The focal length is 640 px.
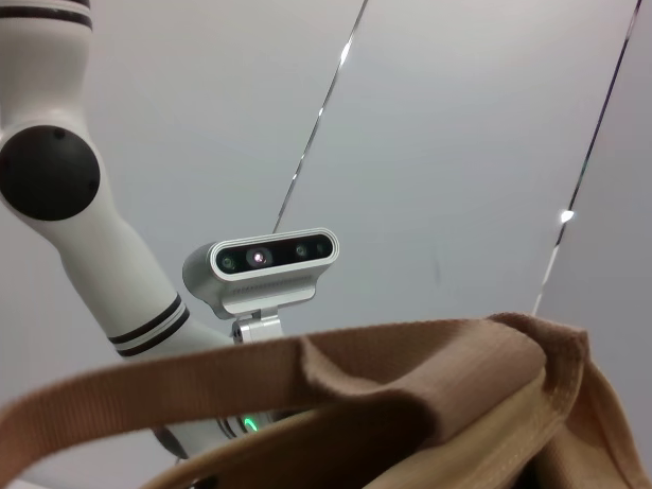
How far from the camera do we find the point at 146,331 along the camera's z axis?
434mm

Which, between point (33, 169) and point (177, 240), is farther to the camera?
point (177, 240)

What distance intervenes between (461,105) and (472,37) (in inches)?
3.86

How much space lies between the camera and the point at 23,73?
41.7cm

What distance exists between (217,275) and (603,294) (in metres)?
0.651

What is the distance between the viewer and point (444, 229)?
35.81 inches

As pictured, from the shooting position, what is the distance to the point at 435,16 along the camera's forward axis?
0.904 metres

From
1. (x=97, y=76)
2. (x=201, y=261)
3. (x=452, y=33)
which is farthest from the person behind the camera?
(x=452, y=33)

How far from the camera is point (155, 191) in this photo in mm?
805

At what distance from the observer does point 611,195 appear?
900mm

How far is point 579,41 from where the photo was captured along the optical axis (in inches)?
37.93

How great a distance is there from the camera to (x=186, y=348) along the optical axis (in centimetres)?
44.3

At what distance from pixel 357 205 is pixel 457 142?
0.175 m

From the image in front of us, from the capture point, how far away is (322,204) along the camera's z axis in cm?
86.2

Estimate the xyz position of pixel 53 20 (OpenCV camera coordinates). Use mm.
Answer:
(-170, -140, 407)

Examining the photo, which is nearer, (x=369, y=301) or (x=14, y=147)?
(x=14, y=147)

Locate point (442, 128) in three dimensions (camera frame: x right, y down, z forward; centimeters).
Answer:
(16.5, -16.4, 90.8)

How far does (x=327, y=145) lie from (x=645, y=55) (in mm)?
494

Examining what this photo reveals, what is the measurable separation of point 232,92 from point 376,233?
268mm

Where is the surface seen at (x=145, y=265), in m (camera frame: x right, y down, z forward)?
(-0.124, 0.015, 0.446)

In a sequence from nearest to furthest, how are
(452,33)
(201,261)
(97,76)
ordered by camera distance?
(201,261) < (97,76) < (452,33)

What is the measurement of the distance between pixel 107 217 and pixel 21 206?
0.051m
